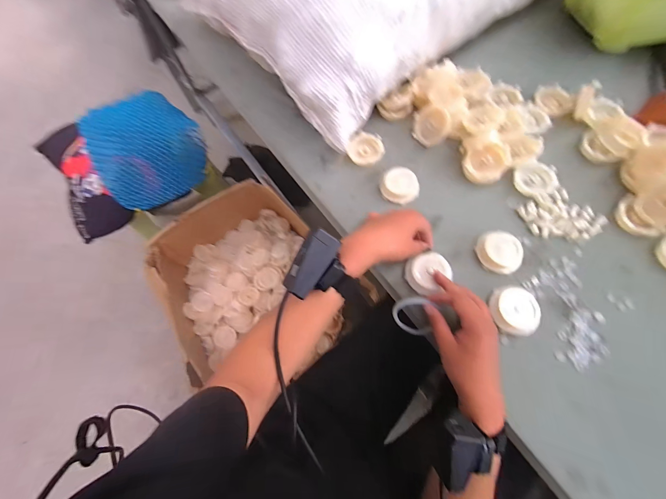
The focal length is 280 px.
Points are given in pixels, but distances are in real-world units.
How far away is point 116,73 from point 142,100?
1.552 metres

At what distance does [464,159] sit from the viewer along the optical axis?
437mm

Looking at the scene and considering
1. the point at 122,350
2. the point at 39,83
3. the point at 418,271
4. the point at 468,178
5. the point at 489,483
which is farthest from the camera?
the point at 39,83

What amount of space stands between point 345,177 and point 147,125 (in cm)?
64.8

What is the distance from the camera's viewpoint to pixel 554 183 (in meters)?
0.416

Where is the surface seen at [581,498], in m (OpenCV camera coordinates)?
(0.253, 0.254, 0.286)

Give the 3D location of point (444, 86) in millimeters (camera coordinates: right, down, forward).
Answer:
(170, -248, 427)

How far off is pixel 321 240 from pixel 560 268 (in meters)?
0.339

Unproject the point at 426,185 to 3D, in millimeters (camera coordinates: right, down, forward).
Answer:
(158, -107, 470)

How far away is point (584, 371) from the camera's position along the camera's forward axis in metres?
0.327

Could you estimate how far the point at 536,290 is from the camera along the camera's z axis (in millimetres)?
370

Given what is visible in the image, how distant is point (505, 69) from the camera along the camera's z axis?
59.1cm

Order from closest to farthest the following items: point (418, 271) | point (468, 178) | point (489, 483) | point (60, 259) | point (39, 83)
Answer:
point (489, 483)
point (418, 271)
point (468, 178)
point (60, 259)
point (39, 83)

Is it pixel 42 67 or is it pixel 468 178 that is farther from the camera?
pixel 42 67

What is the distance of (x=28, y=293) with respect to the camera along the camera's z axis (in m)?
1.243

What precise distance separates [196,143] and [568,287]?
0.904 metres

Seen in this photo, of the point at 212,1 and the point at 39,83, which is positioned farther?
the point at 39,83

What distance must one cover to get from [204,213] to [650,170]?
903 mm

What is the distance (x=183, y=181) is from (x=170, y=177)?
0.033 m

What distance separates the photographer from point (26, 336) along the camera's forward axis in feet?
3.866

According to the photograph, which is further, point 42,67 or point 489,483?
point 42,67

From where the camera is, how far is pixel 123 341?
1.020m

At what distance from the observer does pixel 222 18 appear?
0.457m
